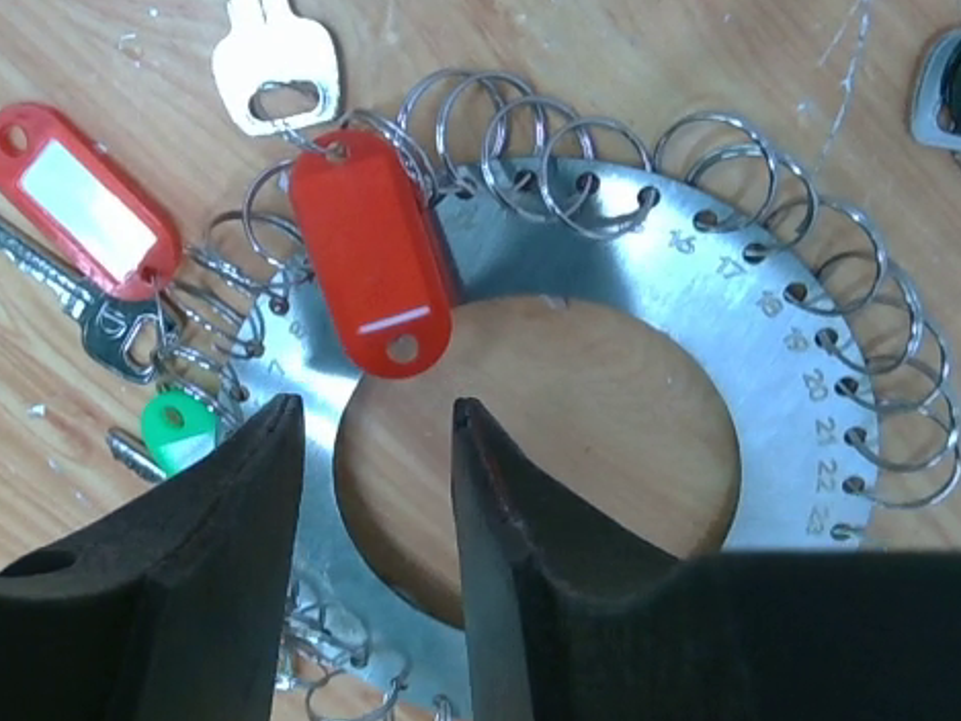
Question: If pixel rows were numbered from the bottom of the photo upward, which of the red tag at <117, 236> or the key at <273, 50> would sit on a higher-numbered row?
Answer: The key.

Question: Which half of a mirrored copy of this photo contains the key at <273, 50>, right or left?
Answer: Right.

